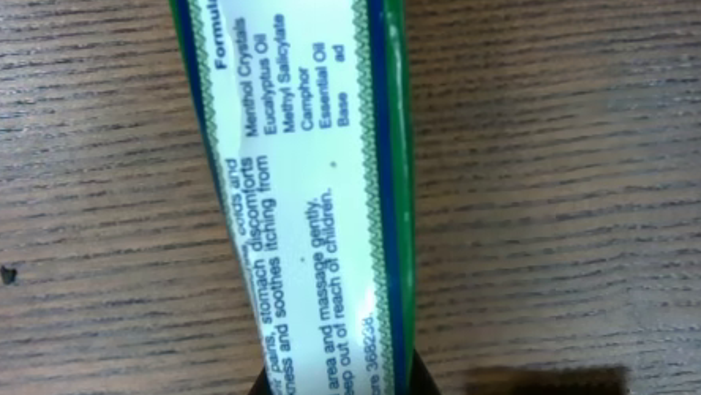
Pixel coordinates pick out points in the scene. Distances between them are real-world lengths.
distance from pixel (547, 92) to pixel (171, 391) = 9.3 cm
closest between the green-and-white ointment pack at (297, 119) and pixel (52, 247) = the green-and-white ointment pack at (297, 119)
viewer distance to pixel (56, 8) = 8.4 cm
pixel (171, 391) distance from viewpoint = 10.5 cm
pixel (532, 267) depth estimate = 10.2 cm
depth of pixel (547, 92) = 9.3 cm
